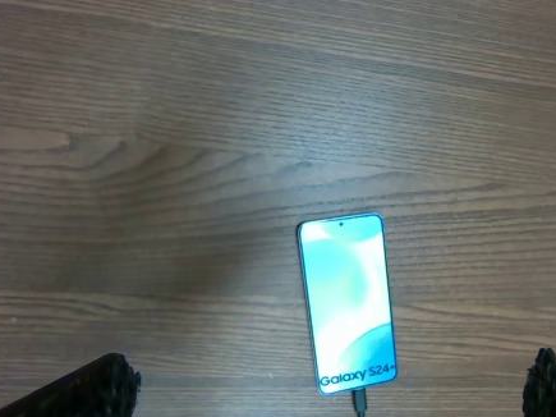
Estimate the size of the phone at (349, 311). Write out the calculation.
True span ≈ 15.9 cm
Endpoints: (339, 218), (359, 388)
Apparent span = √((359 - 339)² + (388 - 218)²) = 171 px
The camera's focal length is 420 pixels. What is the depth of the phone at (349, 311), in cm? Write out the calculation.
Depth = focal length × true span / apparent span = 420 × 15.9 / 171 = 39.1 cm
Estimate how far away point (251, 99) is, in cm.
33.9
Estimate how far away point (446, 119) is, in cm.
37.7
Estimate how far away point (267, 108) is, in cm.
34.2
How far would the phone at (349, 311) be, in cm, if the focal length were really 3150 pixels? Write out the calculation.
Depth = focal length × true span / apparent span = 3150 × 15.9 / 171 = 292.9 cm
